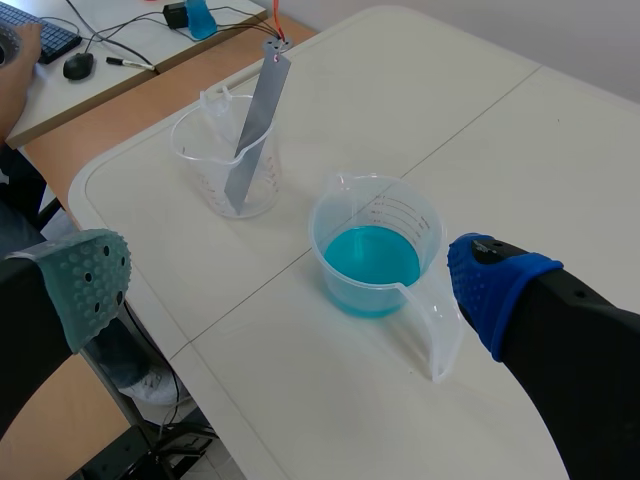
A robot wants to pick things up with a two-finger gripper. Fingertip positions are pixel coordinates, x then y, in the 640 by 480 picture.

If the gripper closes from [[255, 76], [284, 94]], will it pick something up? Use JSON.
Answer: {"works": false, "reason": "finger_hits_object"}

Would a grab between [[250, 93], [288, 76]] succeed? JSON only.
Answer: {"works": true}

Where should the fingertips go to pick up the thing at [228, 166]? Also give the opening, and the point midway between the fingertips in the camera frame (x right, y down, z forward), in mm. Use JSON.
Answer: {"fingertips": [[234, 114], [279, 155]], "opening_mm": 72, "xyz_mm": [-61, -91, 344]}

